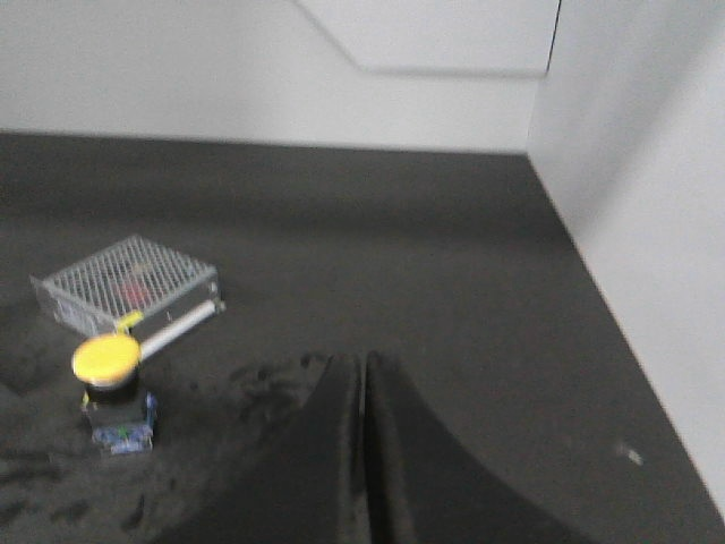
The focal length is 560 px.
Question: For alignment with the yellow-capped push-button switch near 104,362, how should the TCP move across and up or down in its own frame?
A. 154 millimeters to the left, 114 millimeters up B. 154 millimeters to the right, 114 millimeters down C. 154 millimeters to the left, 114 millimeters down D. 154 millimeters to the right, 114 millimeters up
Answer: C

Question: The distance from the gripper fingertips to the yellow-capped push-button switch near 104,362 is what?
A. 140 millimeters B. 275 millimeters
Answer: B

